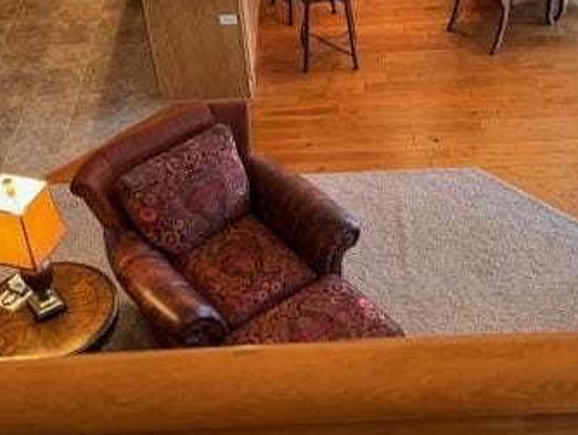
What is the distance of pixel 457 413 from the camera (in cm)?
70

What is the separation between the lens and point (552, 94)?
6.41 metres

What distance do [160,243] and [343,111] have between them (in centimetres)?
228

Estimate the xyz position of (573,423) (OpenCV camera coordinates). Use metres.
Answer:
(0.21, 0.15, 0.72)

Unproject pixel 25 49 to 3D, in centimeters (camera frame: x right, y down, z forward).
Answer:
(-195, -125, 722)

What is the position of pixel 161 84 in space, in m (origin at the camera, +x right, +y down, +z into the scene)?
(-0.84, -0.89, 6.45)

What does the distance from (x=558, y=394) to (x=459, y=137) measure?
18.1 feet

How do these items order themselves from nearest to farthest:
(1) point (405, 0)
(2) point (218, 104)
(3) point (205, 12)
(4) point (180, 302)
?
(4) point (180, 302), (2) point (218, 104), (3) point (205, 12), (1) point (405, 0)

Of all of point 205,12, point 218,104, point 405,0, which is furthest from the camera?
point 405,0

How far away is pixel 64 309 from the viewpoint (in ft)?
14.5

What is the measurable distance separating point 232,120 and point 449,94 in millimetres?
2176

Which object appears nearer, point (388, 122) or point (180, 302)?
point (180, 302)

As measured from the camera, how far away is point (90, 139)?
6.29 meters

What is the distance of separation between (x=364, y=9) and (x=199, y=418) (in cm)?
696

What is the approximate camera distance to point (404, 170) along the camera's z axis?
5.88 meters

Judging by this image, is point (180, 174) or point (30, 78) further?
point (30, 78)

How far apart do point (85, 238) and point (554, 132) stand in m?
2.97

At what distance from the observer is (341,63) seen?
6869 mm

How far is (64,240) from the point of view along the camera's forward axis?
5.65 meters

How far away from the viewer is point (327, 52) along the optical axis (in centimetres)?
700

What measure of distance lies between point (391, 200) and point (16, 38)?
338cm

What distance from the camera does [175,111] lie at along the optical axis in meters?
4.74

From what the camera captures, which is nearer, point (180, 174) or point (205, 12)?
point (180, 174)
